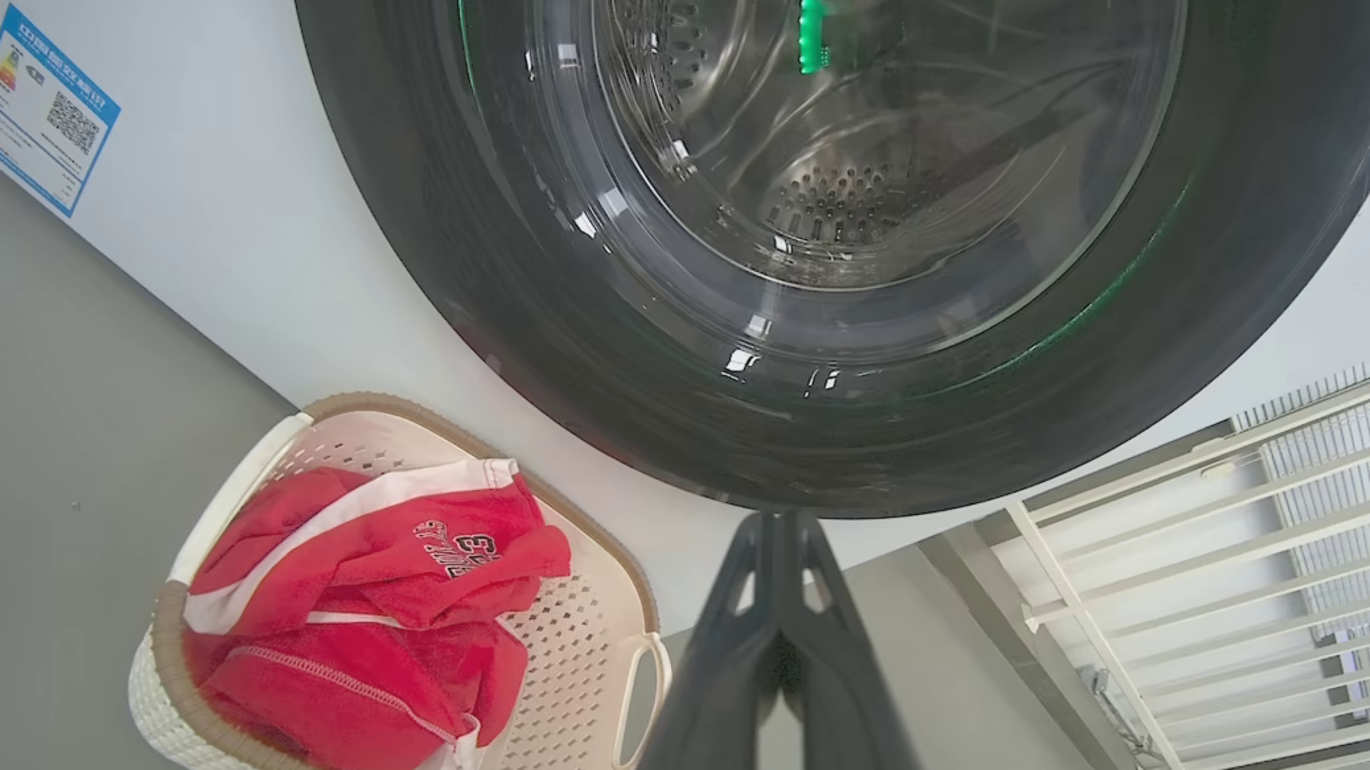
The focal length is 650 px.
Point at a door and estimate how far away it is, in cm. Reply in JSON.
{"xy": [568, 293], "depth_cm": 35.4}
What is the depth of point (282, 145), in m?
0.347
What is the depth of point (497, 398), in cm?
43.8
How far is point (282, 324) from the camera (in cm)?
42.2
